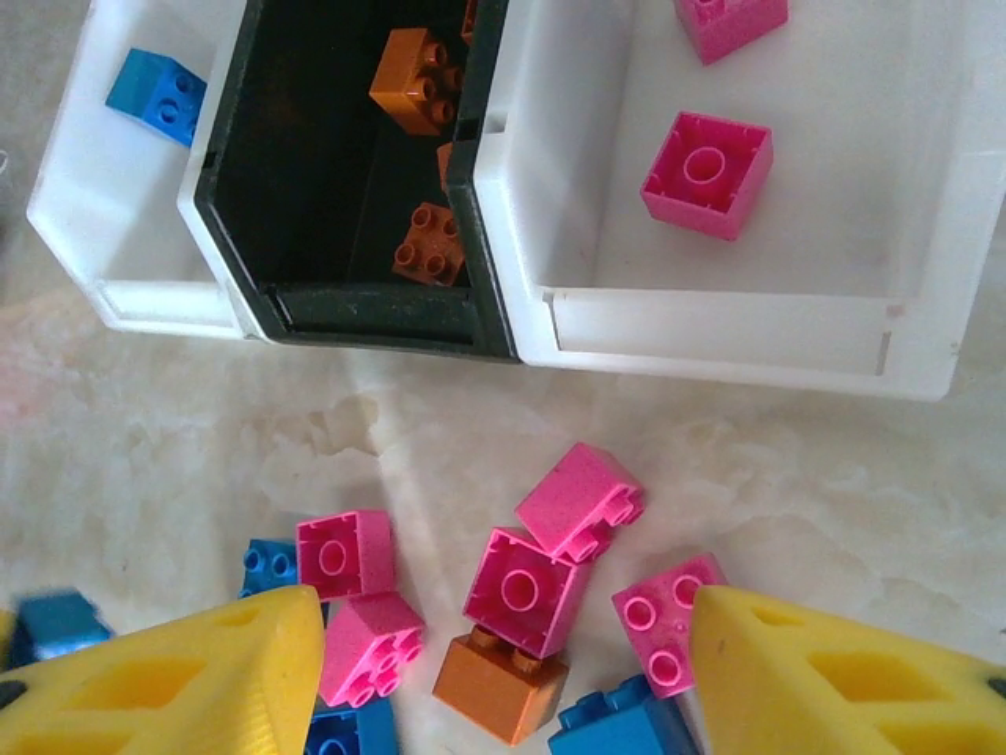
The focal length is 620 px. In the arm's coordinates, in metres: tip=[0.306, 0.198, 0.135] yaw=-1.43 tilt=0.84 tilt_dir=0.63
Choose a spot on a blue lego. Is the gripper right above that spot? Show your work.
Blue lego: pixel (154, 90)
Going straight down, the gripper lands at: (667, 584)
Error right in the image ~ -0.207 m
Error up in the image ~ 0.214 m
Image right, in the arm's axes = (cos(yaw), sin(yaw)) = (cos(-1.43), sin(-1.43)) = (0.140, -0.990)
Image up, in the arm's axes = (-sin(yaw), cos(yaw)) = (0.990, 0.140)
Move = error right * image right + error up * image up = -0.207 * (0.140, -0.990) + 0.214 * (0.990, 0.140) = (0.183, 0.235) m
New position = tip + move = (0.306, 0.198) + (0.183, 0.235) = (0.489, 0.433) m
Length of the move = sqrt(0.183**2 + 0.235**2) = 0.298 m
Lined up (within 0.02 m)? 0.298 >= 0.02, so no
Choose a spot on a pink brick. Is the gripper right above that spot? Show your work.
Pink brick: pixel (588, 494)
Going straight down, the gripper lands at: (667, 584)
Error right in the image ~ -0.021 m
Error up in the image ~ 0.026 m
Image right, in the arm's axes = (cos(yaw), sin(yaw)) = (cos(-1.43), sin(-1.43)) = (0.140, -0.990)
Image up, in the arm's axes = (-sin(yaw), cos(yaw)) = (0.990, 0.140)
Move = error right * image right + error up * image up = -0.021 * (0.140, -0.990) + 0.026 * (0.990, 0.140) = (0.023, 0.024) m
New position = tip + move = (0.306, 0.198) + (0.023, 0.024) = (0.329, 0.222) m
Length of the move = sqrt(0.023**2 + 0.024**2) = 0.033 m
Lined up (within 0.02 m)? 0.033 >= 0.02, so no
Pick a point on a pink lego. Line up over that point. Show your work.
Pink lego: pixel (708, 176)
Going straight down, the gripper lands at: (667, 584)
Error right in the image ~ 0.022 m
Error up in the image ~ 0.130 m
Image right, in the arm's axes = (cos(yaw), sin(yaw)) = (cos(-1.43), sin(-1.43)) = (0.140, -0.990)
Image up, in the arm's axes = (-sin(yaw), cos(yaw)) = (0.990, 0.140)
Move = error right * image right + error up * image up = 0.022 * (0.140, -0.990) + 0.130 * (0.990, 0.140) = (0.132, -0.004) m
New position = tip + move = (0.306, 0.198) + (0.132, -0.004) = (0.438, 0.194) m
Length of the move = sqrt(0.132**2 + (-0.004)**2) = 0.132 m
Lined up to begin with (within 0.02 m)? 0.132 >= 0.02, so no
